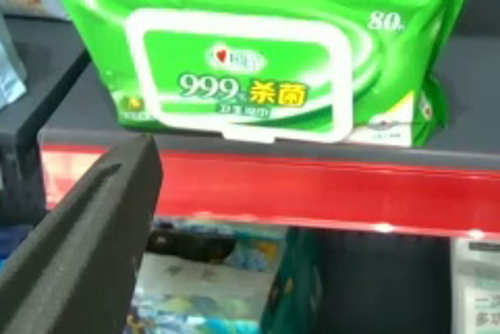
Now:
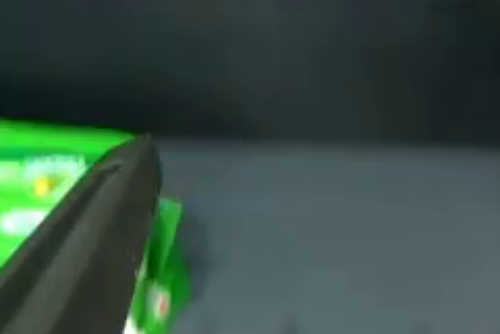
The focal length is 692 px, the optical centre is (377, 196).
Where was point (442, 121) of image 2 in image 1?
out of view
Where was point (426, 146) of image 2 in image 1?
out of view
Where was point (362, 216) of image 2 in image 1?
out of view
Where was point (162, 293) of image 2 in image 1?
[428, 102]
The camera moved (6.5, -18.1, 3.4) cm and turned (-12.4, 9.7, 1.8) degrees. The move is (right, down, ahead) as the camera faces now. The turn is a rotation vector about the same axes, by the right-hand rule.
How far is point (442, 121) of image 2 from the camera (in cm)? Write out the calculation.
Same point in image 1: out of view, so can't triangulate
Depth ≈ 44.7 cm
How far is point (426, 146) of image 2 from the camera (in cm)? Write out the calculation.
Same point in image 1: out of view, so can't triangulate
Depth ≈ 43.4 cm
